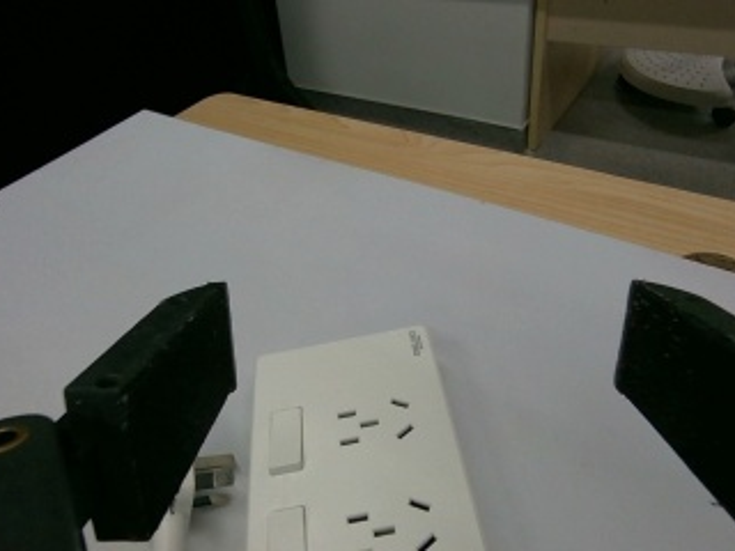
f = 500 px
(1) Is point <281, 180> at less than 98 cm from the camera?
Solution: yes
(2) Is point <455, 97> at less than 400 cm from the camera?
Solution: yes
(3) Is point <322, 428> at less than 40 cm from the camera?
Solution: yes
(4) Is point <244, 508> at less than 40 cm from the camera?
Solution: yes
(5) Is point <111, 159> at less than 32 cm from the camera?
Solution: no
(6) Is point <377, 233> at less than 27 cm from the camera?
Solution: no
